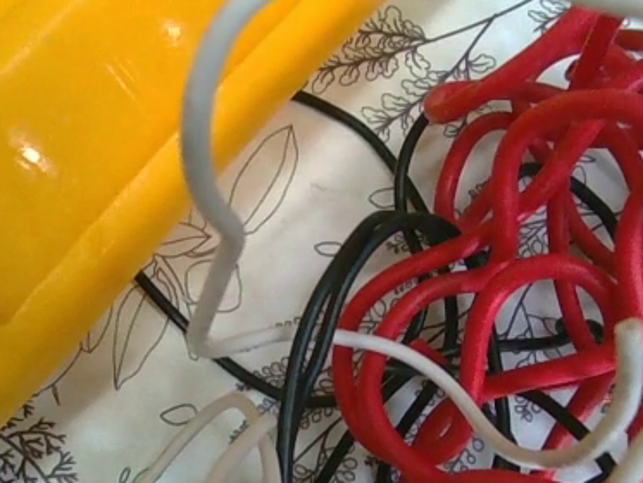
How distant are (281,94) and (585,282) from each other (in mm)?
44

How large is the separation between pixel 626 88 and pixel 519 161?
0.01 metres

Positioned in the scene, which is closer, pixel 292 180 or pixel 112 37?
pixel 112 37

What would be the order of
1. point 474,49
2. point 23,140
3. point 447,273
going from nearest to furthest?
point 23,140 → point 447,273 → point 474,49

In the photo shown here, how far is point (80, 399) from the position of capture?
0.323 ft

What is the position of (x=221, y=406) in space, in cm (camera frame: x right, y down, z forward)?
(-1.5, 2.5, 9.9)

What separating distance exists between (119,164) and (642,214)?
0.198 ft

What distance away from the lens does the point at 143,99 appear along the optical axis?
7.4 cm

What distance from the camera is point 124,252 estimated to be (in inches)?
2.92

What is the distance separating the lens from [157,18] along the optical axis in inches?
2.88

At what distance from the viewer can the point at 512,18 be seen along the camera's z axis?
0.12 metres

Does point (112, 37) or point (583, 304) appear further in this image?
point (583, 304)

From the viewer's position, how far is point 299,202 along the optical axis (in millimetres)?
109

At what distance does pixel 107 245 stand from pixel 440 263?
0.04 m

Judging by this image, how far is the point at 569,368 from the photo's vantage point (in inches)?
3.39

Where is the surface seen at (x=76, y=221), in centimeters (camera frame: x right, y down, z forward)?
(-2.6, -0.2, 7.1)

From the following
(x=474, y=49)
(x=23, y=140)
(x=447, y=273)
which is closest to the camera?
(x=23, y=140)

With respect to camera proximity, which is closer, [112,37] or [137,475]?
[112,37]

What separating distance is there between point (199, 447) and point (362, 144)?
0.180 feet

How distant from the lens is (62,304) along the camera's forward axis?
7.0 cm

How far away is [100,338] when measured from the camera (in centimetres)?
10.1

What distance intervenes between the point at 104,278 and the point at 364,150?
53 millimetres

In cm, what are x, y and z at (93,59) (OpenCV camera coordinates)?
(-2.4, -1.9, 7.0)
